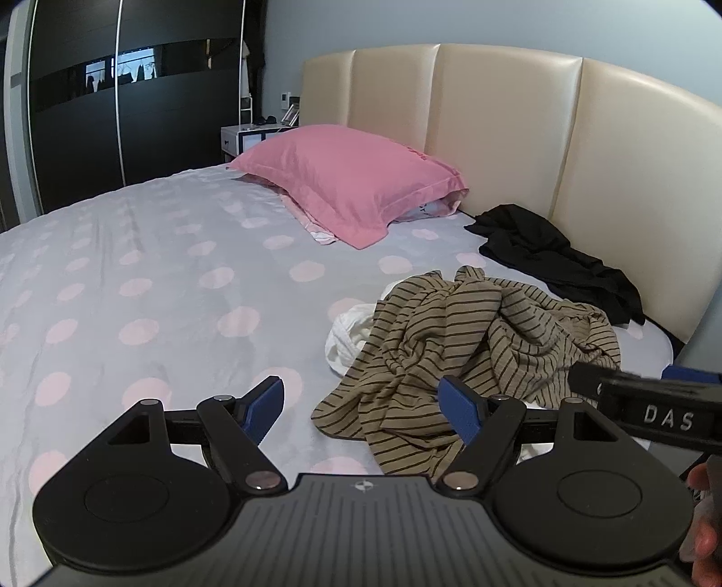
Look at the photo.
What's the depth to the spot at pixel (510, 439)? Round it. In camera coordinates, the spot at pixel (510, 439) has a depth of 8 centimetres.
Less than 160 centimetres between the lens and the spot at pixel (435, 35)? Yes
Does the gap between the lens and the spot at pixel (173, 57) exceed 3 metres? No
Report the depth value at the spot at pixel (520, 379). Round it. From where the picture was taken, the spot at pixel (520, 379) is about 31 centimetres away.
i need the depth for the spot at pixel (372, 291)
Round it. Seen from the camera, the spot at pixel (372, 291) lies at a depth of 57 centimetres.
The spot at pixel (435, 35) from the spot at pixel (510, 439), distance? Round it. The distance of the spot at pixel (435, 35) from the spot at pixel (510, 439) is about 116 centimetres.
